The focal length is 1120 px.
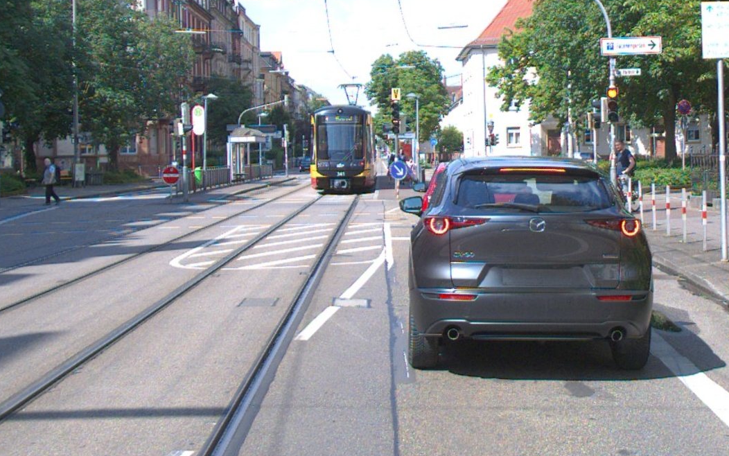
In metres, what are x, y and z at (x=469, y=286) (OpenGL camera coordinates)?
(0.72, -0.38, -7.66)

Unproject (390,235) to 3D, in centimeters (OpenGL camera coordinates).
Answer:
(51, -15, -2183)

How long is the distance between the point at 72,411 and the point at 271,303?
16.0 ft

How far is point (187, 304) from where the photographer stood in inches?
482

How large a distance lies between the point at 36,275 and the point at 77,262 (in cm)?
183

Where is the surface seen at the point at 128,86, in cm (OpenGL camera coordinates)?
(-1483, 852, -7226)

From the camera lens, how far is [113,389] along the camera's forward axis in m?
7.78

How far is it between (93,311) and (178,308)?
83 centimetres

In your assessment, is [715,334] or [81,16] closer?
[715,334]

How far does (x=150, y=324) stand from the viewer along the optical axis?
10874 millimetres

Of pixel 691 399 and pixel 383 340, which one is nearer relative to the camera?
pixel 691 399

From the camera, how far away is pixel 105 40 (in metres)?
64.5

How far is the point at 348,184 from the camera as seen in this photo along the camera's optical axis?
146 ft

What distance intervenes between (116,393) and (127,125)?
70.7 m

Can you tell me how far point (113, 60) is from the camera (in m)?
68.9

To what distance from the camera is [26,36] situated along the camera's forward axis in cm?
5431

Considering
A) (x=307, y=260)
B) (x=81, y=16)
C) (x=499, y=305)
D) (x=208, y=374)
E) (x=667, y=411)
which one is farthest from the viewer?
(x=81, y=16)

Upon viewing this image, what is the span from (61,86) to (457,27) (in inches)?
828

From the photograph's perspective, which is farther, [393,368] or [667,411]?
[393,368]

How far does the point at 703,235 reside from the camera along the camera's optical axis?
19.6m

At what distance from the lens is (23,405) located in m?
7.50

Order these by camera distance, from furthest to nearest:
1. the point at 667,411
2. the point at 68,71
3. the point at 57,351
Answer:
the point at 68,71 > the point at 57,351 > the point at 667,411

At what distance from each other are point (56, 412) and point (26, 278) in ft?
29.3
